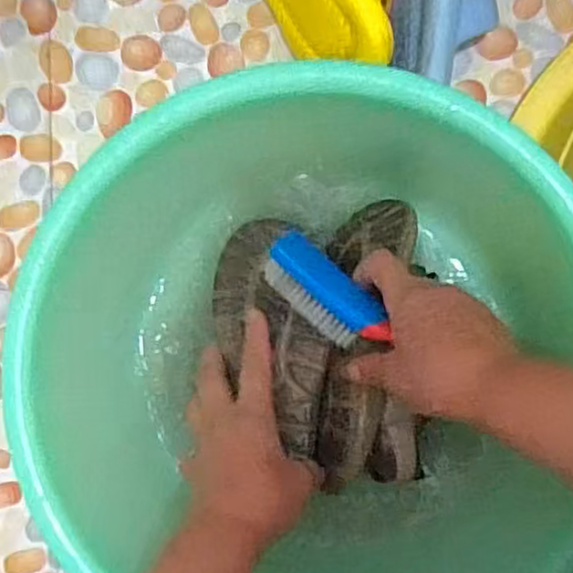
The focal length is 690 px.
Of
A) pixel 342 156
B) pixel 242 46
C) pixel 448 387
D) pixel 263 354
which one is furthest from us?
pixel 242 46

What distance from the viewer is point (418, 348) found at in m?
0.413

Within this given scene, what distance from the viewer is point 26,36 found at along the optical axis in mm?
610

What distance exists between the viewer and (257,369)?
474 mm

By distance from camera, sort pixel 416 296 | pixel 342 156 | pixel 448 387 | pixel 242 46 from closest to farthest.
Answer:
pixel 448 387 → pixel 416 296 → pixel 342 156 → pixel 242 46

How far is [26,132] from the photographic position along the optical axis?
0.607 metres

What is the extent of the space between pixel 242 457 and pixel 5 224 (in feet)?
1.054

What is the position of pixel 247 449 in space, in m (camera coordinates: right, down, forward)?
(-0.024, 0.102, 0.434)

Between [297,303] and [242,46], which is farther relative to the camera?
[242,46]

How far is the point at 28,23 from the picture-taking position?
610mm

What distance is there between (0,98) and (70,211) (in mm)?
225

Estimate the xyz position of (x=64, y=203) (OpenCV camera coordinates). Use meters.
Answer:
(-0.143, -0.053, 0.449)

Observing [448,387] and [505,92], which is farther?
[505,92]

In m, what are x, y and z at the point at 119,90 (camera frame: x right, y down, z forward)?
(-0.143, -0.168, 0.602)

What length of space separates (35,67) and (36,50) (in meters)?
0.015

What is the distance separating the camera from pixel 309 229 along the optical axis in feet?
1.898

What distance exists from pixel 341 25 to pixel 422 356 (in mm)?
260

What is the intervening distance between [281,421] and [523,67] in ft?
1.152

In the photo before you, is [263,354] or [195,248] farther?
[195,248]

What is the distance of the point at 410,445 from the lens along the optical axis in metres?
0.518

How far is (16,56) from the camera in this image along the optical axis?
24.03 inches

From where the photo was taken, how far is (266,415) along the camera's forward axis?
1.484 feet

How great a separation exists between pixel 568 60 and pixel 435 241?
0.185 m
